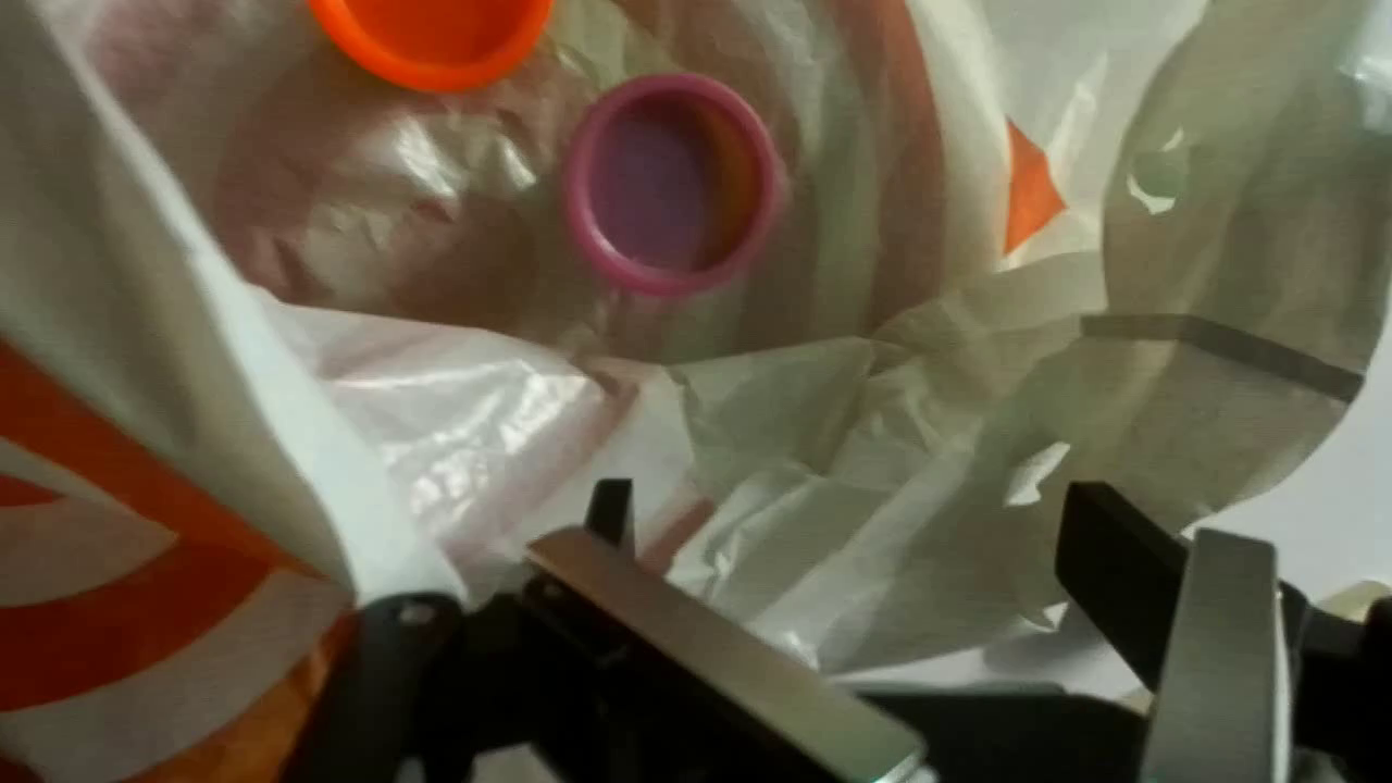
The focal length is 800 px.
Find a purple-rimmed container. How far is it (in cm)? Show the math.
Position in the image: (674, 166)
Opposite edges: (665, 75), (682, 296)
Size in pixels = √((682 - 665)² + (296 - 75)²) = 222 px
Actual size ≈ 5.0 cm
Depth = focal length · actual size / size in pixels = 800 · 5.0 / 222 = 18.0 cm
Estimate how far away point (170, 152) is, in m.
0.209
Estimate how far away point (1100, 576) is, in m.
0.147
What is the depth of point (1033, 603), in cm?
17.2
